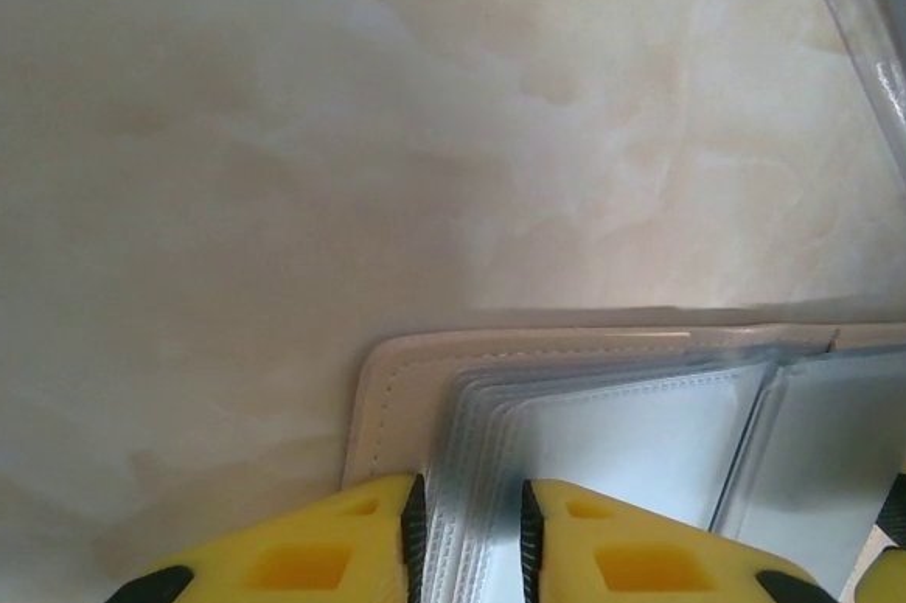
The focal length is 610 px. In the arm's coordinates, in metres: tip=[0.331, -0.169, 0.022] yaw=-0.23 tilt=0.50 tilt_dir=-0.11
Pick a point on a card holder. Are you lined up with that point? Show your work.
Card holder: pixel (390, 403)
Going straight down, the gripper lands at: (453, 477)
Gap right in the picture ≈ -0.010 m
Gap up in the picture ≈ 0.017 m
Picture right, in the arm's axes = (cos(yaw), sin(yaw)) = (cos(-0.23), sin(-0.23)) = (0.974, -0.228)
Picture up, in the arm's axes = (-sin(yaw), cos(yaw)) = (0.228, 0.974)
Move = gap right × picture right + gap up × picture up = -0.010 × (0.974, -0.228) + 0.017 × (0.228, 0.974) = (-0.006, 0.019) m
New position = tip + move = (0.331, -0.169) + (-0.006, 0.019) = (0.325, -0.150) m
Distance to move = √((-0.006)² + 0.019²) = 0.01992 m
Lined up (within 0.02 m)? 0.01992 < 0.02, so yes
